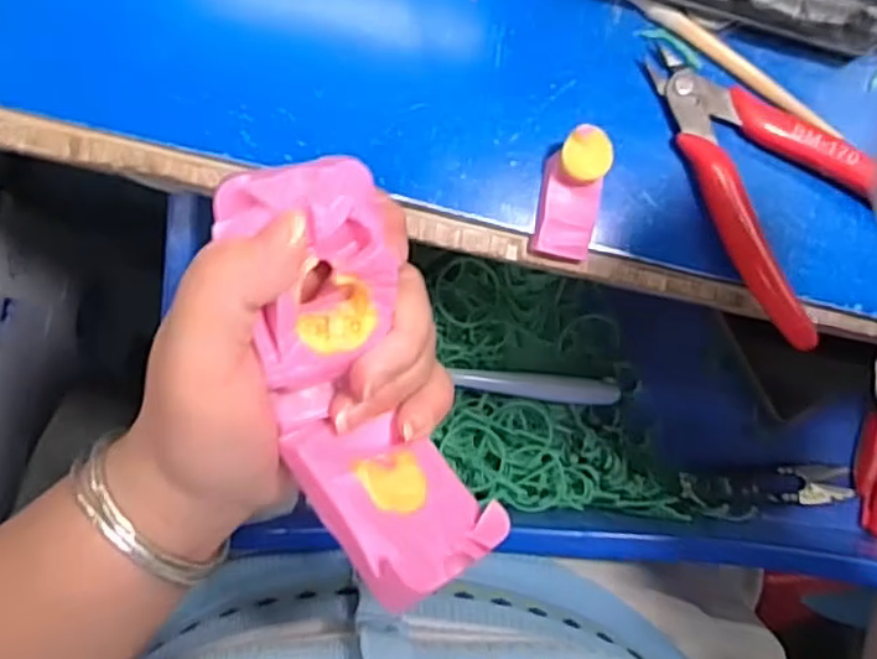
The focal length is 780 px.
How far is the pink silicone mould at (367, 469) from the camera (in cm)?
23.1
